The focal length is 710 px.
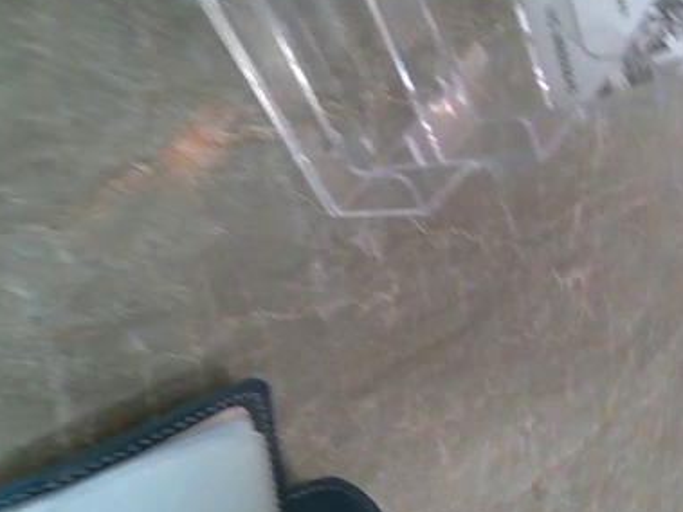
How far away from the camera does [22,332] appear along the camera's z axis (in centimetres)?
14.8

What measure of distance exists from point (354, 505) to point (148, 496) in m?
0.085

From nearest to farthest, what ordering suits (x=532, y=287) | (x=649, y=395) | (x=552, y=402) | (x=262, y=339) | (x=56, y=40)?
(x=56, y=40) < (x=262, y=339) < (x=532, y=287) < (x=552, y=402) < (x=649, y=395)

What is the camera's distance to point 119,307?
16.3 centimetres

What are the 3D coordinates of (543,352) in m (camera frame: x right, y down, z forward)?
(0.089, 0.042, 0.305)

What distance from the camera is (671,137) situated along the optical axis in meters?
0.375

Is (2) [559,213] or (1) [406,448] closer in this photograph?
(1) [406,448]

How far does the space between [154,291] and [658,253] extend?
0.309 metres

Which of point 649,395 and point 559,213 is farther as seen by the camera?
point 649,395

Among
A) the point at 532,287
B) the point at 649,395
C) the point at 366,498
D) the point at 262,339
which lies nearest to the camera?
the point at 262,339

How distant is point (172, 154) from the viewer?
167mm

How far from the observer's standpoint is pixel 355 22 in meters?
0.203

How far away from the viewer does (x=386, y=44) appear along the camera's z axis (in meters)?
0.212

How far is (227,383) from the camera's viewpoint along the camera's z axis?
18.7 cm

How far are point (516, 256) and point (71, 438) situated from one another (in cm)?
18.2

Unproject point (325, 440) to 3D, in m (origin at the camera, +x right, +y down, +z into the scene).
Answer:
(-0.005, 0.057, 0.216)

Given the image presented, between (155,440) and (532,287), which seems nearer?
(155,440)

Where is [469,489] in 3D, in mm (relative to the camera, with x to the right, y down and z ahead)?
(52, 94, 279)

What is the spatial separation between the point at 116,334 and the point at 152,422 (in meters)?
0.024

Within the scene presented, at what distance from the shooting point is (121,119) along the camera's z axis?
0.518 feet

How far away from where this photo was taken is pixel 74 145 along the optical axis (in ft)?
0.497

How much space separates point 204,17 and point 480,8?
0.364 ft

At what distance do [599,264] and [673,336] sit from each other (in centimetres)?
12.5
